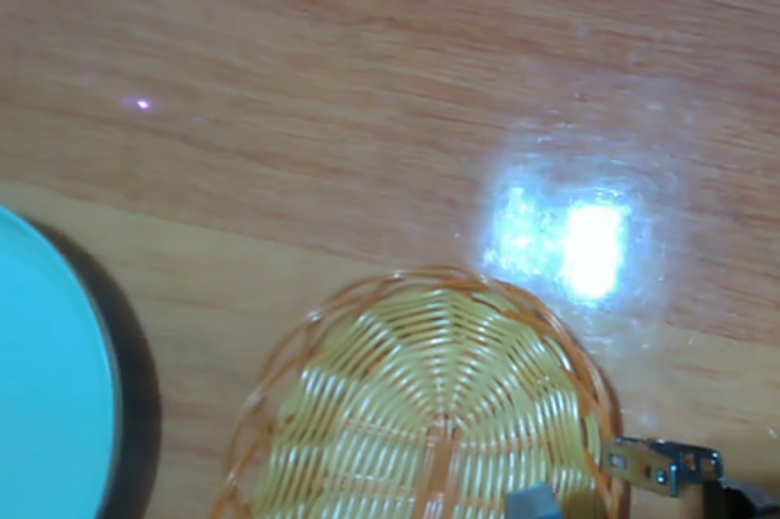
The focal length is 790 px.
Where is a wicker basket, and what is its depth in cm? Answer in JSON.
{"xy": [430, 403], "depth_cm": 31.6}
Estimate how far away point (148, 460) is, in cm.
34.7
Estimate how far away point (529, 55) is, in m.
0.325
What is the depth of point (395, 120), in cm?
33.4
